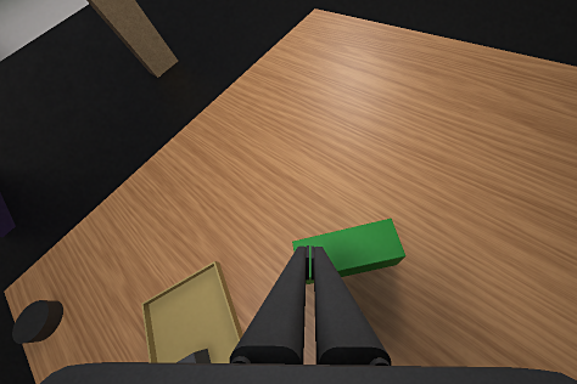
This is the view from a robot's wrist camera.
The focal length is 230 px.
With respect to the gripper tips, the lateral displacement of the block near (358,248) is 4.5 centimeters right.
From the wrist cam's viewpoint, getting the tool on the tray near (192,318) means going down.
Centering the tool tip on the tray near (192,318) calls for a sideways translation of 13.4 centimeters left.
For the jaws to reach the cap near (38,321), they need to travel 33.3 centimeters left, 13.6 centimeters down and 9.5 centimeters forward.
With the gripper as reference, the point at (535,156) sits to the right.
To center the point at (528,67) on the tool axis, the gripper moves 31.8 centimeters right and 18.9 centimeters up.
